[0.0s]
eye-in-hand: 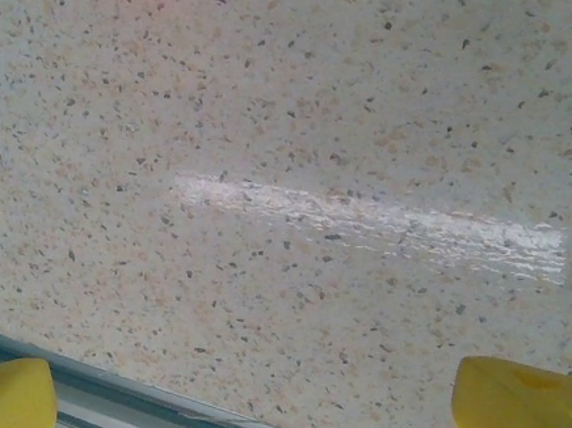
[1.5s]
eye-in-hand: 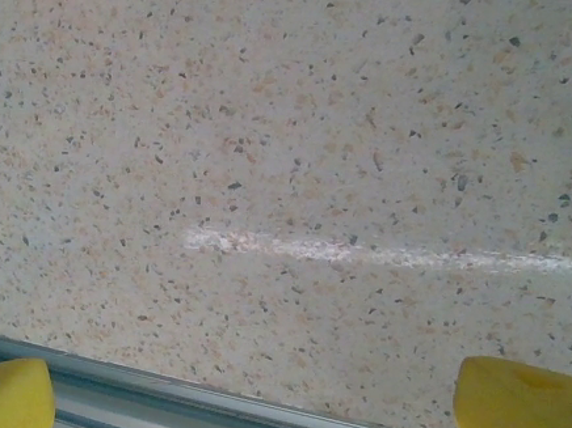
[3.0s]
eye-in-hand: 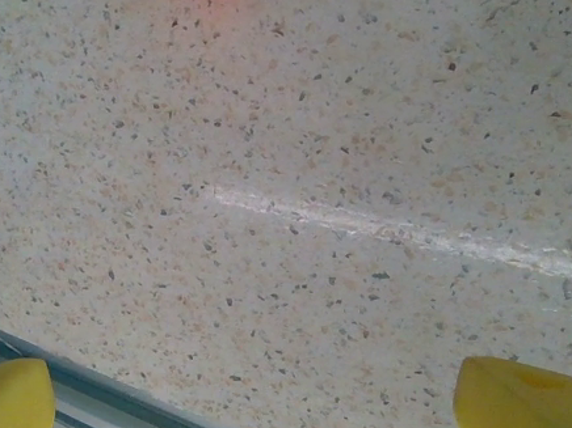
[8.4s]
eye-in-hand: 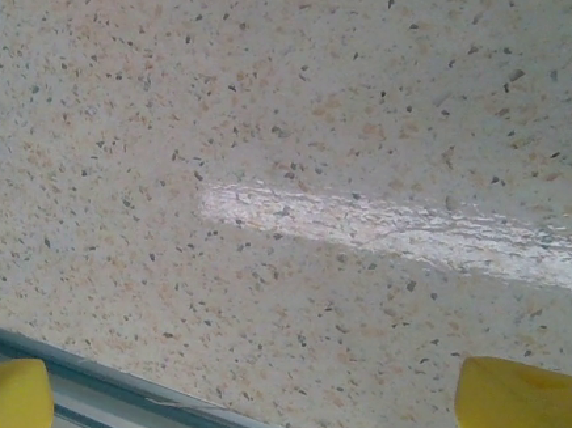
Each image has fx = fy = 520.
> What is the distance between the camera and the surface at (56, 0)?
18 cm
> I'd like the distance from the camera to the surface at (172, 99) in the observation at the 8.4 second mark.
18 cm
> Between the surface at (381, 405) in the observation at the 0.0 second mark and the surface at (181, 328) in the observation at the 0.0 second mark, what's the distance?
9 cm
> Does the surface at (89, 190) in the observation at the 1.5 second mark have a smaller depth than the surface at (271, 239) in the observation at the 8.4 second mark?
nope
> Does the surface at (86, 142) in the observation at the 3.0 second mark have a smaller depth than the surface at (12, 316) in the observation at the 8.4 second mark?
yep
